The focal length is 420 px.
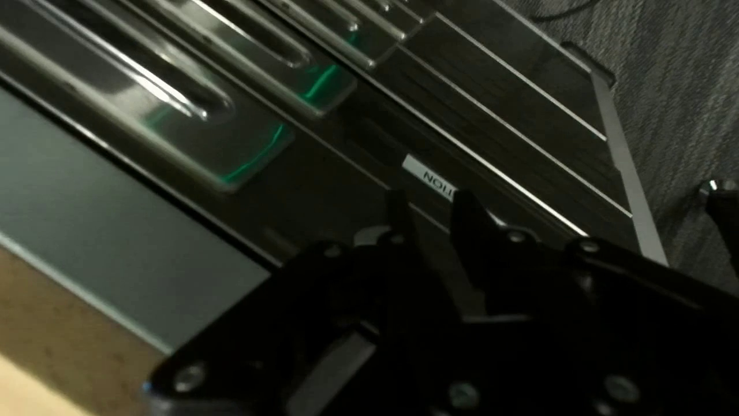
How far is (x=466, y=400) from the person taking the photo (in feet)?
0.217

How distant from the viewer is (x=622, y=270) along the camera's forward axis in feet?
0.359

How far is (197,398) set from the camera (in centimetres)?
7.4

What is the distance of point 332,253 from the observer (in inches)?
4.55
